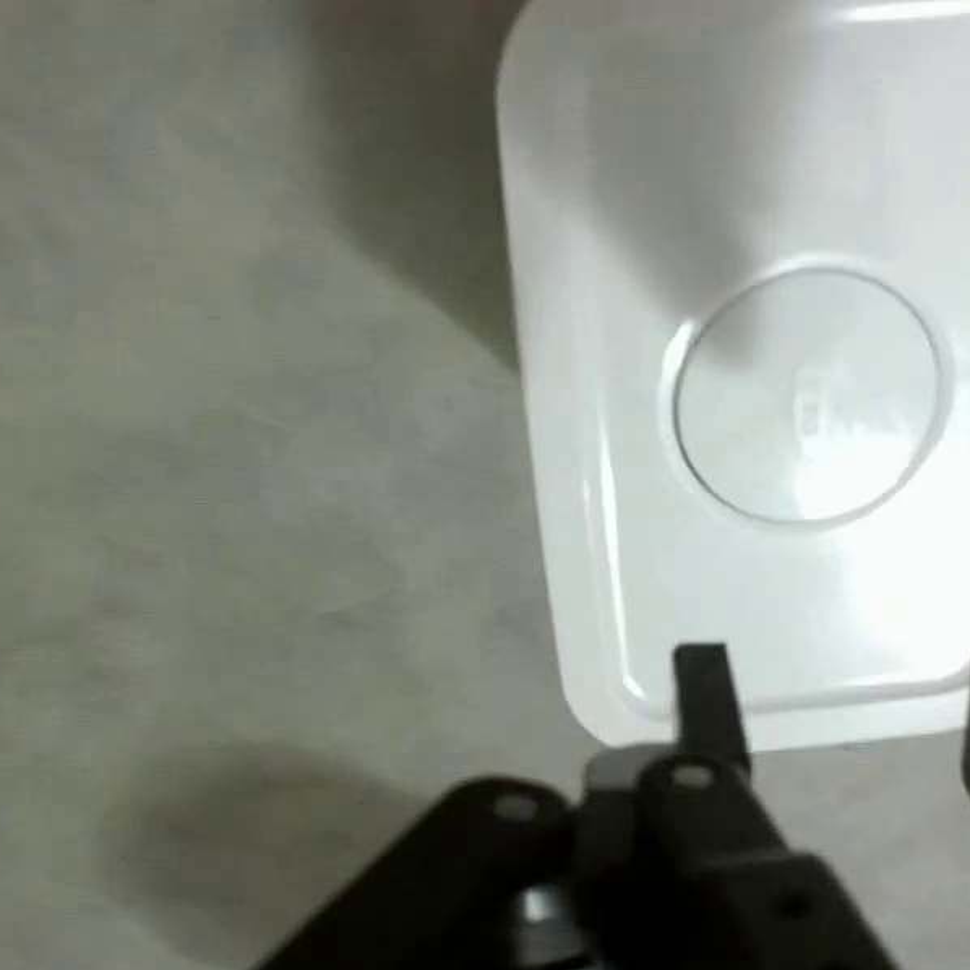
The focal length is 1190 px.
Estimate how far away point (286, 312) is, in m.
0.374
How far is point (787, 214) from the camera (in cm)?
21.1
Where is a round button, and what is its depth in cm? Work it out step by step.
Pixel: (808, 398)
Edge pixels: (715, 496), (904, 295)
Size in the image = sqrt((904 - 715)^2 + (496 - 295)^2) = 276 px
Real size ≈ 5.2 cm
Distance from the camera = focal length * real size / size in the image = 1190 * 5.2 / 276 = 22.4 cm
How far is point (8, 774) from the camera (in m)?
0.453
